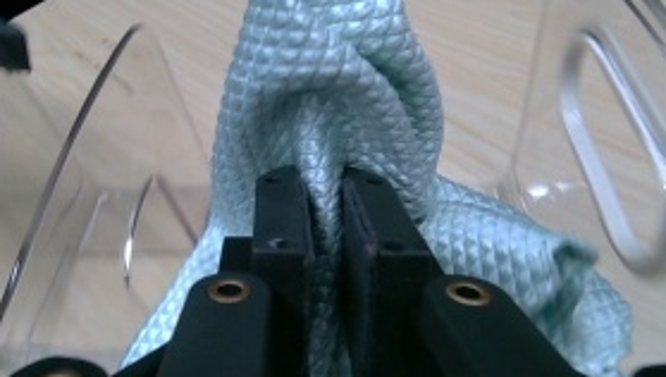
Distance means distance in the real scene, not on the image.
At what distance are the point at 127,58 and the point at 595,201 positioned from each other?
338 millimetres

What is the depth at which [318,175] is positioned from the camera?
0.099 m

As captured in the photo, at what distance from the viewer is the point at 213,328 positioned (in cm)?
6.0

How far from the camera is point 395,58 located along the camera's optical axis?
102mm

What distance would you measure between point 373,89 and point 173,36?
0.359 metres

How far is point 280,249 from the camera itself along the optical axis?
7.4cm

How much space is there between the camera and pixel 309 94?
0.320 feet

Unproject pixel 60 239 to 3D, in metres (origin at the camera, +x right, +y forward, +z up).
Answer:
(-0.159, 0.287, -0.030)

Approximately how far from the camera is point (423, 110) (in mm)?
114

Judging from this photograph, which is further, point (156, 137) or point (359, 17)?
point (156, 137)

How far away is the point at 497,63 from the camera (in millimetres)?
356

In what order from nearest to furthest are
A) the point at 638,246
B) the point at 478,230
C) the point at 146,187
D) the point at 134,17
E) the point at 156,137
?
the point at 478,230 → the point at 638,246 → the point at 146,187 → the point at 156,137 → the point at 134,17

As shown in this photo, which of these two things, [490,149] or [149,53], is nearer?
[490,149]

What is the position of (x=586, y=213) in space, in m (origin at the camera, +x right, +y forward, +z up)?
(0.125, 0.278, -0.012)

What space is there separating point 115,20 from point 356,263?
43.5cm

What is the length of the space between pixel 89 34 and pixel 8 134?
124 mm

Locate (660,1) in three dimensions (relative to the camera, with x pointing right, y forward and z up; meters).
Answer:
(0.216, 0.370, 0.126)

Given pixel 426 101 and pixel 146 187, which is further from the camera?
pixel 146 187

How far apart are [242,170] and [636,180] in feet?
0.826

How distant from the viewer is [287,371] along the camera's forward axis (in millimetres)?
76

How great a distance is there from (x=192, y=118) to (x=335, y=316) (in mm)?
280

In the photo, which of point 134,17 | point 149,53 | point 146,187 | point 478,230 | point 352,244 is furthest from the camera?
point 134,17

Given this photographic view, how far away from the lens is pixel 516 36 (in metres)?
0.373
